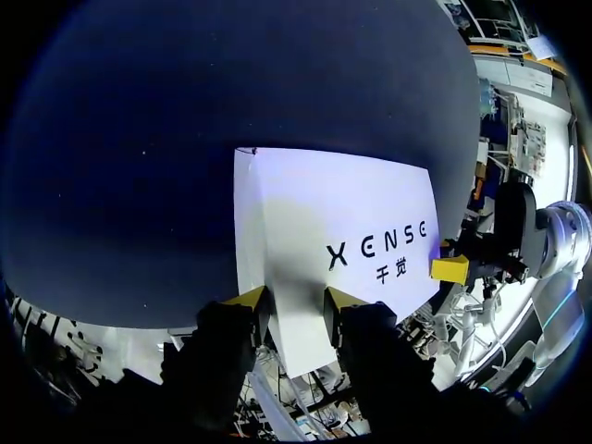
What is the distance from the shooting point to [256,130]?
134 mm

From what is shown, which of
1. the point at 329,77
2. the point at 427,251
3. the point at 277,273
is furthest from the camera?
the point at 427,251

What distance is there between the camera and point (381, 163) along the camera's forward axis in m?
0.13

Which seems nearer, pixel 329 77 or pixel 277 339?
pixel 277 339

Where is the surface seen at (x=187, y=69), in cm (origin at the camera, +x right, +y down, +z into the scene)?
(-7.8, -10.5, 9.2)

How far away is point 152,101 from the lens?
0.295 ft

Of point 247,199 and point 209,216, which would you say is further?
point 209,216

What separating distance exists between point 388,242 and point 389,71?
19.7 centimetres

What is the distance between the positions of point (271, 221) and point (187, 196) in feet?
0.27

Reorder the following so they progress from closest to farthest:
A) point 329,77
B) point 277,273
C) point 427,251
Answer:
point 277,273
point 329,77
point 427,251

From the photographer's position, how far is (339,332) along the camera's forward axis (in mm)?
68

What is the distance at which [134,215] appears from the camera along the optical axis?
112mm

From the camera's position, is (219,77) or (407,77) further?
(407,77)

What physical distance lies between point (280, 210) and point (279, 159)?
2.6 cm

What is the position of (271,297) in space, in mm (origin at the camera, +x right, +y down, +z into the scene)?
(-13, 41, 94)

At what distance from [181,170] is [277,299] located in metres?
0.11

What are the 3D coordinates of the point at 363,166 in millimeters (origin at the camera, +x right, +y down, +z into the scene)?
(43, -33, 121)

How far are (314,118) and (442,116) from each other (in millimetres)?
270

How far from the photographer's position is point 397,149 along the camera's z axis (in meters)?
0.21

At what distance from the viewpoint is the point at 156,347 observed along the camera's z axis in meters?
0.90

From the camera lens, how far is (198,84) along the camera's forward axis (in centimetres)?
10.1

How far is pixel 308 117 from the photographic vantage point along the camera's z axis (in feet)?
0.48

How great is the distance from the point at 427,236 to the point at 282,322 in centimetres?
16.0
